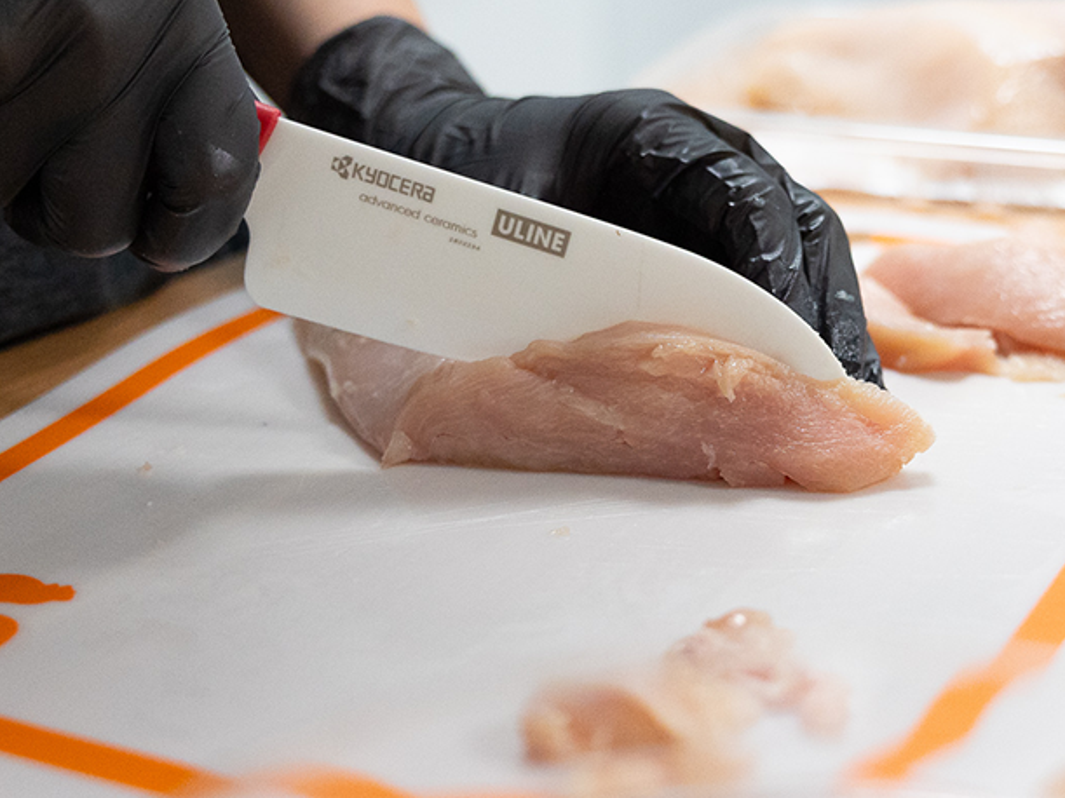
What's the z-distance of the raw chicken breast at [619, 412] from the camera (inches)? Round it.
Approx. 18 in

what depth is the black nitrile glove at [598, 164] at
Answer in inches. Round it.
Approx. 20 in

I'd like the distance from the camera to the chef's knife at [440, 253]. Answer in inches. Round it.
Approx. 18 in

